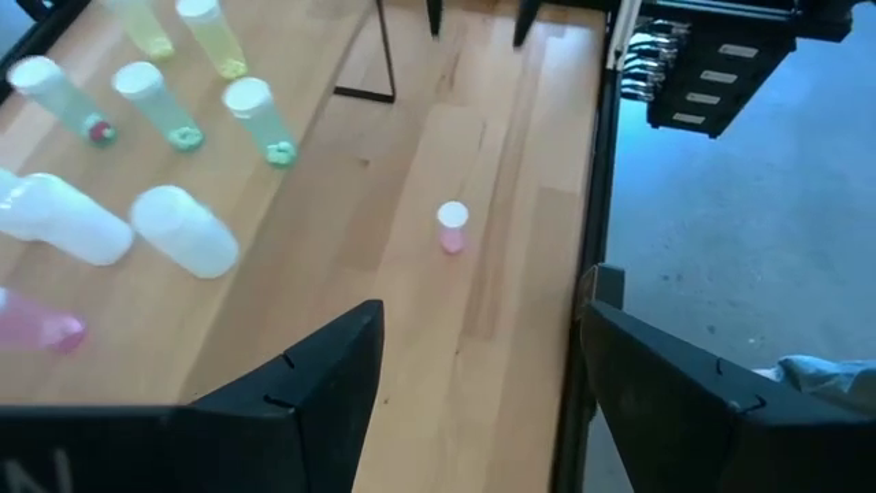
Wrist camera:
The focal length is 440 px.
Q: Looking at the image, how far left or right of the fingertips is the white cap at <248, 96>?
A: left 13 centimeters B: right 13 centimeters
A: A: left 13 centimeters
Q: Tell me the horizontal and vertical moves to align the end effector with the white-capped bottle at <138, 81>.
A: right 20 centimeters; down 6 centimeters B: left 20 centimeters; down 6 centimeters C: left 20 centimeters; up 6 centimeters D: right 20 centimeters; up 6 centimeters
A: C: left 20 centimeters; up 6 centimeters
Q: Am I to the right of the pink bottle at <37, 327>, meaning I should slide left?
A: Yes B: No
A: A: Yes
Q: The white cap at <248, 96> is how far from the camera?
A: 159 centimeters B: 88 centimeters C: 27 centimeters D: 48 centimeters
A: C: 27 centimeters
Q: For the white cap at <248, 96>, give the up-or-down offset from the gripper's boresight in the wrist image.
A: up 5 centimeters B: down 5 centimeters
A: A: up 5 centimeters
Q: Check whether the white bottle at <47, 210> lies right of the TCP.
A: No B: Yes
A: A: No
